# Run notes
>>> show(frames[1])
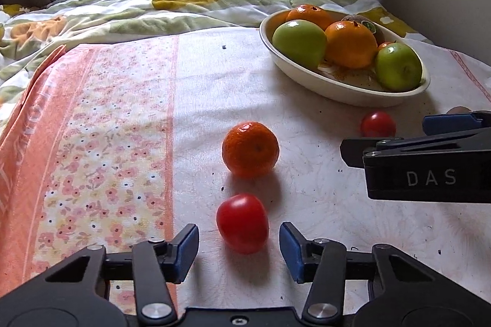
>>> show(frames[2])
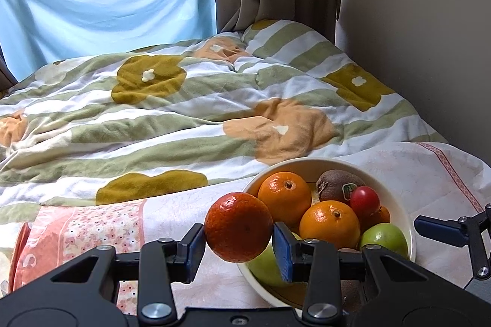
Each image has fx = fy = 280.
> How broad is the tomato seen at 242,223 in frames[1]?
29 mm
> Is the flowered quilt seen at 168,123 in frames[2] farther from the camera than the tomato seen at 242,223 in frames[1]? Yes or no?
yes
